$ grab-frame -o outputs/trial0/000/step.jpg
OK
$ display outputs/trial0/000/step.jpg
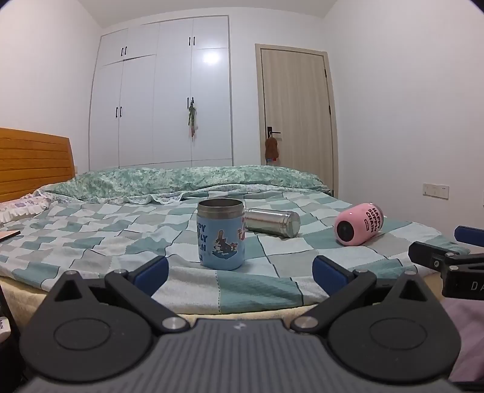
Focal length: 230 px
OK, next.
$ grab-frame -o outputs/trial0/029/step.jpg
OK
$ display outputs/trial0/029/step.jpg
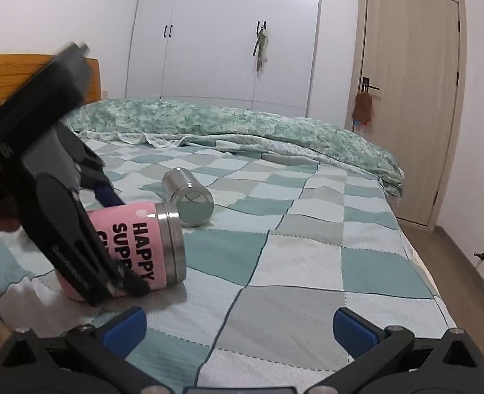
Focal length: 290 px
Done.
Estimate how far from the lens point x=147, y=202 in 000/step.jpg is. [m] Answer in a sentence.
It's roughly 1.03 meters from the lens.
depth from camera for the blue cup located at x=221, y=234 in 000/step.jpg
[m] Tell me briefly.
Maybe 0.33 meters.
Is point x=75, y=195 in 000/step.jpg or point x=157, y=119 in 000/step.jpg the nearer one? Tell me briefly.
Going with point x=75, y=195 in 000/step.jpg.
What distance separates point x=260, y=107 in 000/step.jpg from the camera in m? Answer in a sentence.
Point x=260, y=107 in 000/step.jpg sits about 2.26 meters away.
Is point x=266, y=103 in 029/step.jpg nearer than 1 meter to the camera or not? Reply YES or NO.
NO
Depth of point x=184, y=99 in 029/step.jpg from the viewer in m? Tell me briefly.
2.32 meters from the camera.
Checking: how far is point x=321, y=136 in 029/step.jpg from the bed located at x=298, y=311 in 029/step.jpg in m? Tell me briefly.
Somewhere around 0.88 meters.
